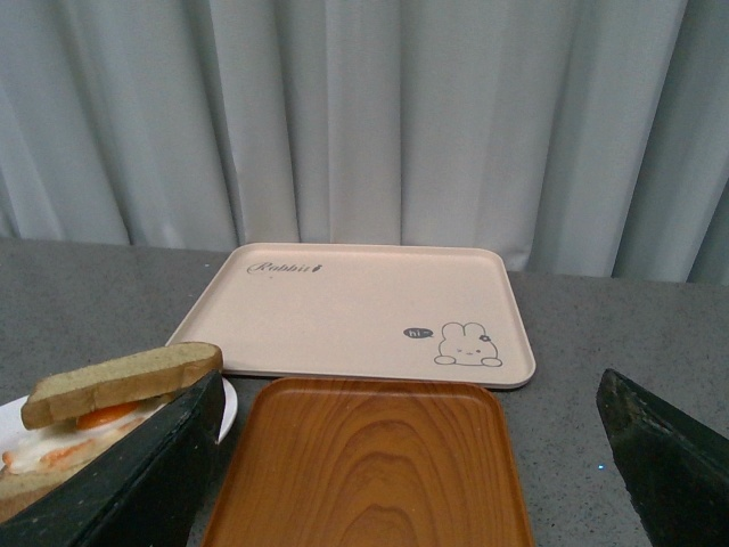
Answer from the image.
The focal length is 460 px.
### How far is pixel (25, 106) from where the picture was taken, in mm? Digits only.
603

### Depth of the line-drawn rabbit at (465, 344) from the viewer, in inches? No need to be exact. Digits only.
19

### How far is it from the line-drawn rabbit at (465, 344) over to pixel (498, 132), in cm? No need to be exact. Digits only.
26

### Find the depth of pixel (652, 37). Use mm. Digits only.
467

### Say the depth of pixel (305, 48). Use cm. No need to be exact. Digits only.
54

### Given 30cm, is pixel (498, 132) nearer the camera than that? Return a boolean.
False

